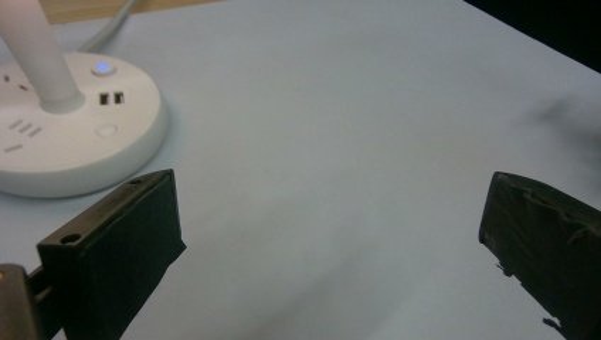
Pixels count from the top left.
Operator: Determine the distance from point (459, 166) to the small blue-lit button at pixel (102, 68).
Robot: 0.296 meters.
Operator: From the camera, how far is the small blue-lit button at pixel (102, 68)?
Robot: 0.215 meters.
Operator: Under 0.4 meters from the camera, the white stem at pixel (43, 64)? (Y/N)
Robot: Y.
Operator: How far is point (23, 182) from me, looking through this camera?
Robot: 0.165 meters.
